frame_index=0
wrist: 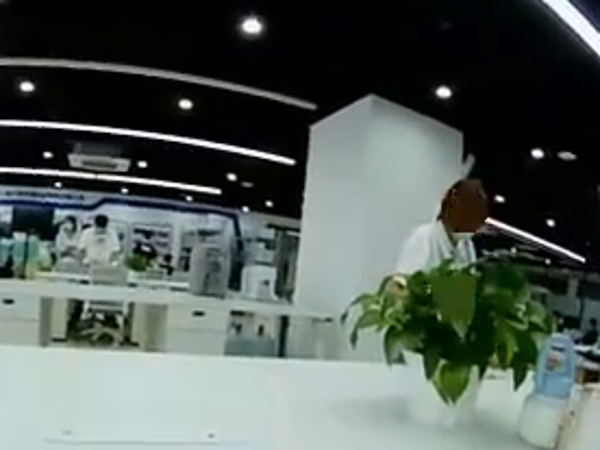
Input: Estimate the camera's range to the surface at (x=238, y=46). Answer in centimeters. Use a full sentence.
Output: The z-distance from the camera to the surface at (x=238, y=46) is 341 centimetres.
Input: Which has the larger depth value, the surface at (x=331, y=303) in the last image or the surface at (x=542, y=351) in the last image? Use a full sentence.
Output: Out of the surface at (x=331, y=303) in the last image and the surface at (x=542, y=351) in the last image, the one further from the camera is the surface at (x=331, y=303) in the last image.
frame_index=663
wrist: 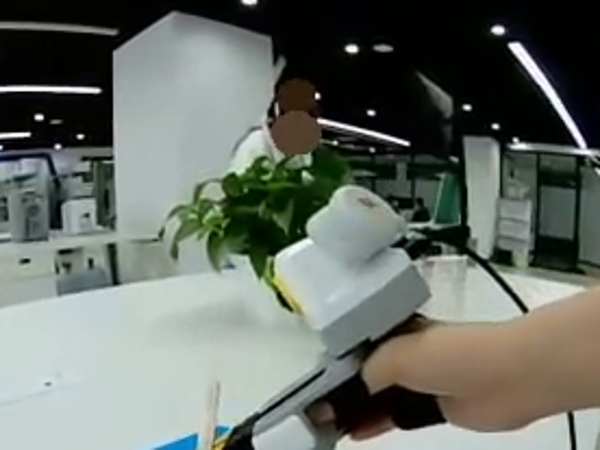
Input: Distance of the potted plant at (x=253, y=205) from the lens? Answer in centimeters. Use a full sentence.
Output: The camera is separated from the potted plant at (x=253, y=205) by 79 centimetres.
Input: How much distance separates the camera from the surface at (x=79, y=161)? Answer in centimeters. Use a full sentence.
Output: The camera sees the surface at (x=79, y=161) at a depth of 507 centimetres.
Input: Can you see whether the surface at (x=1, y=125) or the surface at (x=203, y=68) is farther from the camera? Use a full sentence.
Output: Of the surface at (x=1, y=125) and the surface at (x=203, y=68), the camera is farther from the surface at (x=1, y=125).
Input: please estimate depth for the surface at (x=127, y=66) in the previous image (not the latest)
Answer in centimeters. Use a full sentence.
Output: The distance from the camera to the surface at (x=127, y=66) in the previous image (not the latest) is 359 centimetres.
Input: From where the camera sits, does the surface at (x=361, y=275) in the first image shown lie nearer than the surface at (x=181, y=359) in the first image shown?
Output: no
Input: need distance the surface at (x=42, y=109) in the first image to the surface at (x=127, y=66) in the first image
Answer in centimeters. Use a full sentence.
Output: The distance separating the surface at (x=42, y=109) in the first image and the surface at (x=127, y=66) in the first image is roughly 158 centimetres.
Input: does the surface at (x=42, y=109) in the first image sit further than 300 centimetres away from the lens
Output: yes
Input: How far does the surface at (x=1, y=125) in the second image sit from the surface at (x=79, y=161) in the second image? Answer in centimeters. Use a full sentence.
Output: Going straight from the surface at (x=79, y=161) in the second image to the surface at (x=1, y=125) in the second image covers 113 centimetres.
